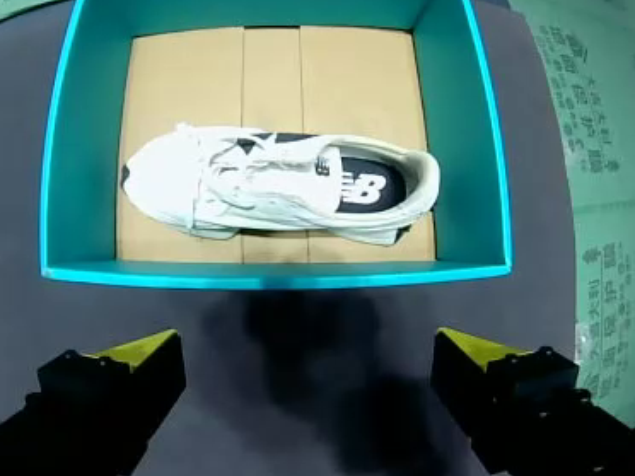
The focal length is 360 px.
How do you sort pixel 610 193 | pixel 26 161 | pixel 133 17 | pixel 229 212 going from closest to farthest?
pixel 229 212
pixel 133 17
pixel 26 161
pixel 610 193

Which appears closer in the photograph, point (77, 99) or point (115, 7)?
point (77, 99)

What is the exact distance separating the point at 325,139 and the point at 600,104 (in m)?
1.874

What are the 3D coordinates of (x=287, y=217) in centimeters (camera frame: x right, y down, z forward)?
(-2.4, -1.6, 28.6)

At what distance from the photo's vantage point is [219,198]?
28.3cm

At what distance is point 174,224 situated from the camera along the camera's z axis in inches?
12.28

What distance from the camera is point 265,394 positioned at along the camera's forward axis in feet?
1.214

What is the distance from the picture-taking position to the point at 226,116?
0.369 m

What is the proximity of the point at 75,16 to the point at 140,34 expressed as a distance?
0.141 meters

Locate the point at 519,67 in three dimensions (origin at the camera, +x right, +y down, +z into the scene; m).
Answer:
(0.297, -0.240, 0.424)

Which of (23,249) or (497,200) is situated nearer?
(497,200)

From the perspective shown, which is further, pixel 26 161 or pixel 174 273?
pixel 26 161

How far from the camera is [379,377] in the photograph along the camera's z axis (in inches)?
15.13

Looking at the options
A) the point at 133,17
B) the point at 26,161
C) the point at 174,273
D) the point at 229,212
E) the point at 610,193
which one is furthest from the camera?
the point at 610,193

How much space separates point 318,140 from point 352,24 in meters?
0.207

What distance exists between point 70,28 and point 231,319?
0.332 metres

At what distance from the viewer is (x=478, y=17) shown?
1.379 feet

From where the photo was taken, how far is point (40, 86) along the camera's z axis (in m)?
0.351

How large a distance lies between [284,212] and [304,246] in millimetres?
99

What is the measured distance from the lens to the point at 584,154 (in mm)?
1305

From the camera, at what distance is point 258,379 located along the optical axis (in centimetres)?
37.0

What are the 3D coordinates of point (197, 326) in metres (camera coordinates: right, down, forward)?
(-0.128, 0.097, 0.366)

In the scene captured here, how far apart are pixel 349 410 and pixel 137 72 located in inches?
18.23
